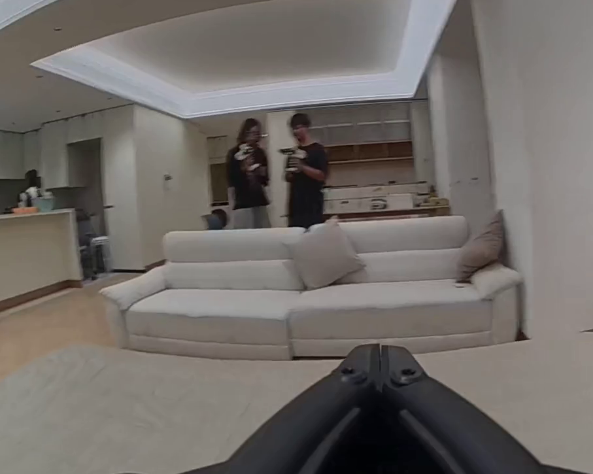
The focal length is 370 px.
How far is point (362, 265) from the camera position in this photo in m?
2.517

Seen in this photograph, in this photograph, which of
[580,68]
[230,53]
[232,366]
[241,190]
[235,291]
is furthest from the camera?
[230,53]

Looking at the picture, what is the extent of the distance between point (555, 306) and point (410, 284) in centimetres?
91.9

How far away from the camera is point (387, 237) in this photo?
255.9 cm

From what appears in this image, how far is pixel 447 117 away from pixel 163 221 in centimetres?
445.6

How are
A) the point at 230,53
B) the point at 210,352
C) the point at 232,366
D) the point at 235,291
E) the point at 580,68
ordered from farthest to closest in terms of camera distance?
the point at 230,53 → the point at 235,291 → the point at 210,352 → the point at 580,68 → the point at 232,366

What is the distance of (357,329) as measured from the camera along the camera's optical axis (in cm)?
205.0

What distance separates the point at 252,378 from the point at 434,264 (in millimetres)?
1678

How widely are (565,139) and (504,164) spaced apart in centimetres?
44.5

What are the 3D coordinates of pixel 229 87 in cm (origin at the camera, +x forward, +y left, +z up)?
(556.7, 113.9, 232.1)

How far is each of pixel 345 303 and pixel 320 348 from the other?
0.306 meters

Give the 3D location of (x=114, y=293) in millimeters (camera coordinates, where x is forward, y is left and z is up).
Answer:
(2410, 1264, -408)

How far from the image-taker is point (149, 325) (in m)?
2.339

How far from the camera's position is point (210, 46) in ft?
12.502

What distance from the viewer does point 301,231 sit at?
270.8 centimetres

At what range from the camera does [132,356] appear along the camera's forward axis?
1.280 m

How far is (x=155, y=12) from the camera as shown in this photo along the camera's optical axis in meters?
2.326

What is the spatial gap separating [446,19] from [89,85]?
13.054ft

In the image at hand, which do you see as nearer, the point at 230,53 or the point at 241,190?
the point at 241,190

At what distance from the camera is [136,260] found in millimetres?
5198

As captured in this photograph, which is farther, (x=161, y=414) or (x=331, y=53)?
(x=331, y=53)

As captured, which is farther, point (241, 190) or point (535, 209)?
point (241, 190)

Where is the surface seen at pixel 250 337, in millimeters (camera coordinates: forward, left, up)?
(2187, 284, -594)
